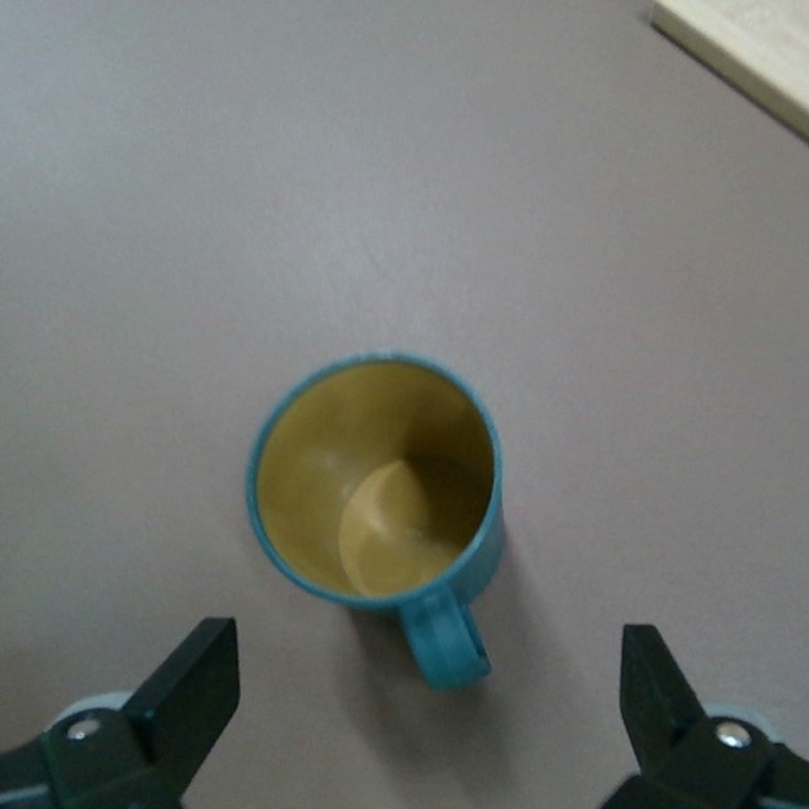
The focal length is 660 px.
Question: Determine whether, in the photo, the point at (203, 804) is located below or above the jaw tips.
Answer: The point at (203, 804) appears below the jaw tips in the photo.

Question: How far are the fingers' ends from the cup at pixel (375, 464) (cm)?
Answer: My estimate: 13.9 cm.

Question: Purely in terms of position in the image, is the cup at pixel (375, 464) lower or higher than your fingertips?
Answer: In the image, the cup at pixel (375, 464) appears higher than the fingertips.

